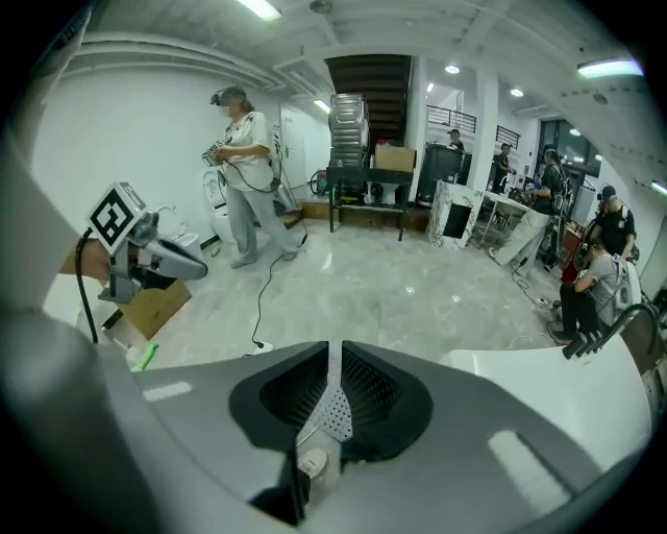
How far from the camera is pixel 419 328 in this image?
3.012 feet

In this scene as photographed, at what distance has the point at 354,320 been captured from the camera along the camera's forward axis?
3.255 ft

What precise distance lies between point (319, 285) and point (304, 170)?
4257 millimetres

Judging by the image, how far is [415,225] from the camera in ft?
7.294

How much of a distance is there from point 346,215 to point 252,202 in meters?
1.546

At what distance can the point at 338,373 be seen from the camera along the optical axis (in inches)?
27.96

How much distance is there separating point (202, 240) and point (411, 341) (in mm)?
2630

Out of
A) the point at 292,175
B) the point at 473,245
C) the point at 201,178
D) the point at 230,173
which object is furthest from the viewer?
the point at 292,175

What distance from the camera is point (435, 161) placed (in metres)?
1.823

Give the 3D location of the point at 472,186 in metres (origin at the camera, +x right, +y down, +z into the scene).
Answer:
(1.875, -1.061, 1.609)

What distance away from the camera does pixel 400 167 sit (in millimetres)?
1809

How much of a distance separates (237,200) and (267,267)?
697 millimetres

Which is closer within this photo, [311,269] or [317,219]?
[311,269]

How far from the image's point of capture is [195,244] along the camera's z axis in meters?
1.247

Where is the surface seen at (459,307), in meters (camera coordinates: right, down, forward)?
(0.974, 0.347, 1.029)

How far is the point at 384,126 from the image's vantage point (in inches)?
107.80

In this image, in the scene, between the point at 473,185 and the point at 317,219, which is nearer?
the point at 473,185
